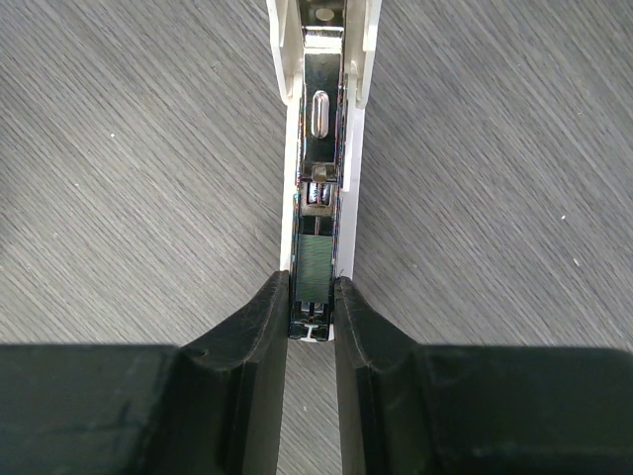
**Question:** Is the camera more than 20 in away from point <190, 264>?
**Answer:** no

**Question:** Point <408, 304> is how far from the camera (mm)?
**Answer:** 173 mm

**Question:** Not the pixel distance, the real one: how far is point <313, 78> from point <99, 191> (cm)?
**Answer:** 10.3 cm

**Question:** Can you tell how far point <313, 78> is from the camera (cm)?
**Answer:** 12.6 cm

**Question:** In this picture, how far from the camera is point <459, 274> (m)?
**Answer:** 0.173 m

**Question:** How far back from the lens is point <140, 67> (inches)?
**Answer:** 6.2 in

